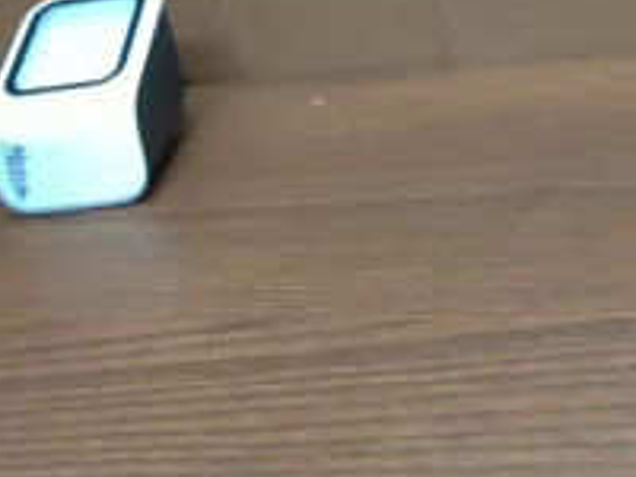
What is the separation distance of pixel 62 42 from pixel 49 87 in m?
0.037

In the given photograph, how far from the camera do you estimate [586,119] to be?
546 mm

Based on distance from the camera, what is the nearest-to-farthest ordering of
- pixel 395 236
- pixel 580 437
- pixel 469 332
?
1. pixel 580 437
2. pixel 469 332
3. pixel 395 236

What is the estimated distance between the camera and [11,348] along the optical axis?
1.593 feet

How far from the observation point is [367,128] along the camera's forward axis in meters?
0.597

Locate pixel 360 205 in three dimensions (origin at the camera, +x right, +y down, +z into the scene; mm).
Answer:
(23, -18, 521)

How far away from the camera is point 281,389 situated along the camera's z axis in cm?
41.4

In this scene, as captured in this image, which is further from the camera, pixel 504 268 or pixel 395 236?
pixel 395 236

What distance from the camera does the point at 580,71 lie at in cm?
59.5

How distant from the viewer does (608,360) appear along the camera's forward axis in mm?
381

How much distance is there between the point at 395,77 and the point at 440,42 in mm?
36

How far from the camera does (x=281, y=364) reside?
1.404 feet

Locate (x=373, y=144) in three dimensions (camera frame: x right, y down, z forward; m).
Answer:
(0.032, -0.053, 0.578)

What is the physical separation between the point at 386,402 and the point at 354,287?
0.079 meters

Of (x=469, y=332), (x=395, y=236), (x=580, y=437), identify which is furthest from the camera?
(x=395, y=236)

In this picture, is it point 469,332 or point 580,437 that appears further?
point 469,332

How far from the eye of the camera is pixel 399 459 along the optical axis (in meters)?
0.366

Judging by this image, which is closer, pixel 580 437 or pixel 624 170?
pixel 580 437

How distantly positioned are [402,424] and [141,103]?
265 millimetres

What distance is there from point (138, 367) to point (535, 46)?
0.321 metres

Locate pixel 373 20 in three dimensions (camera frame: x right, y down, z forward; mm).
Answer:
(36, -139, 649)

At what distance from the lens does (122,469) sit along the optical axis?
0.398 m

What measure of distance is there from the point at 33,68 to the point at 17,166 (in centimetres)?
5.8
